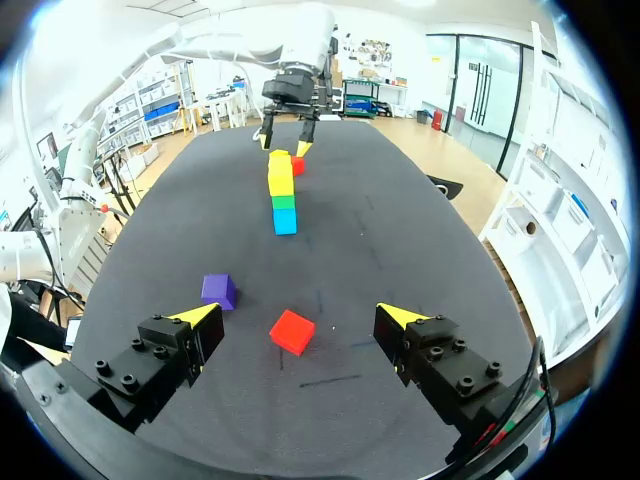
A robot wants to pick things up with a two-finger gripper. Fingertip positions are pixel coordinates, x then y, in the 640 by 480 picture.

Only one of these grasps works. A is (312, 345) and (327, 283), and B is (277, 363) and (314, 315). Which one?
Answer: B

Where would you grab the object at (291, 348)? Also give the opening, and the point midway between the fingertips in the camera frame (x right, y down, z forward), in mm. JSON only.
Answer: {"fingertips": [[271, 324], [317, 350]], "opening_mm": 54, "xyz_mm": [-12, 102, 189]}

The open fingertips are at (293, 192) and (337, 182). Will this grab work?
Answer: No

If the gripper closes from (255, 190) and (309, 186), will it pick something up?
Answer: Yes

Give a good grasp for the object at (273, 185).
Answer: [[263, 187], [300, 184]]

